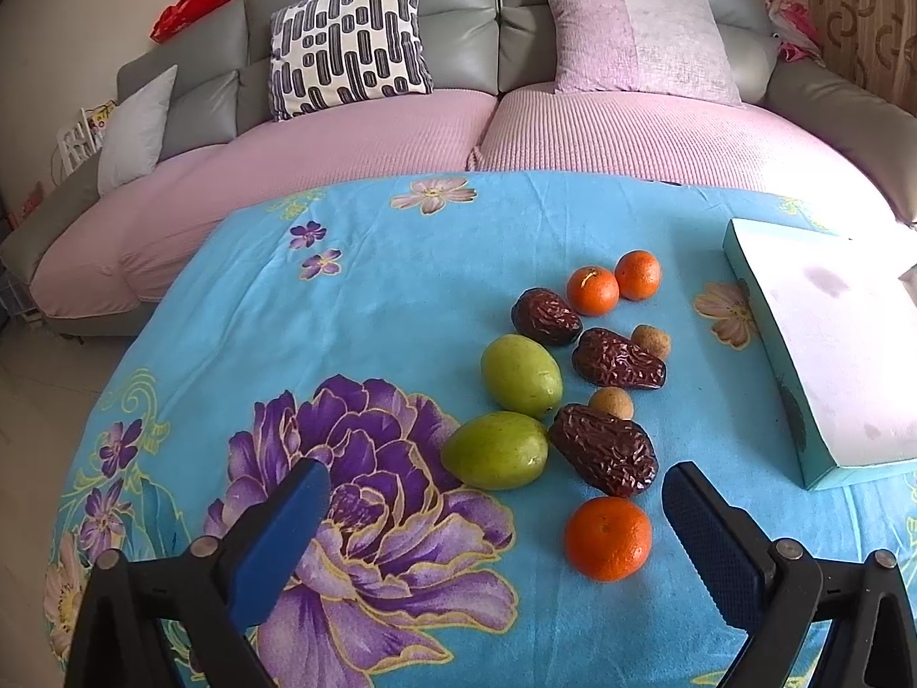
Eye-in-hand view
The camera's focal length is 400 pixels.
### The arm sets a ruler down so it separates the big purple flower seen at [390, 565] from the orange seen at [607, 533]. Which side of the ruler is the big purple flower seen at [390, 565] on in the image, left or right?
Left.

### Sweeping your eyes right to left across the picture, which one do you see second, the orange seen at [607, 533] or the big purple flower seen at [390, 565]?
The big purple flower.

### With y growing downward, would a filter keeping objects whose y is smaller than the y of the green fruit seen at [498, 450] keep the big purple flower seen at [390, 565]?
No.

